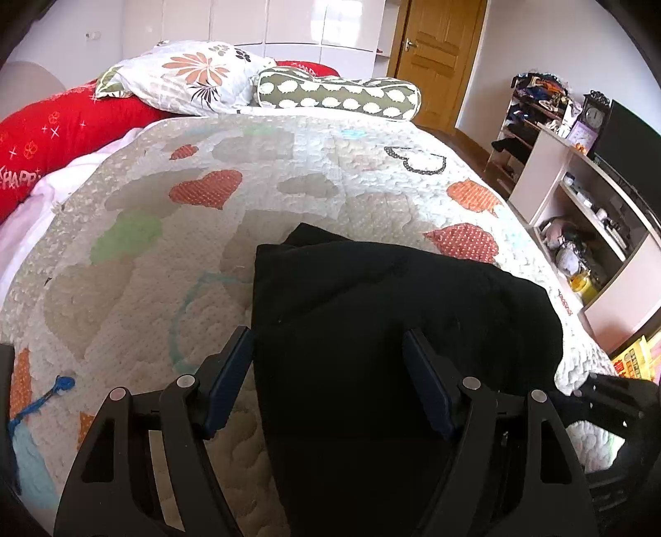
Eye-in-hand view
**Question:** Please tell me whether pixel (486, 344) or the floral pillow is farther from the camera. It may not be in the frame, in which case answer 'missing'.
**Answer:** The floral pillow.

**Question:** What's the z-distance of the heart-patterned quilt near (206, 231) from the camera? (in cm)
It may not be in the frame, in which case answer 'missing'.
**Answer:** Roughly 21.8cm.

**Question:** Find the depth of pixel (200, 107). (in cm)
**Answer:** Roughly 43.8cm.

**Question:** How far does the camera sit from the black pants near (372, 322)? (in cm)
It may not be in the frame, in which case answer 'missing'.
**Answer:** Roughly 12.9cm.

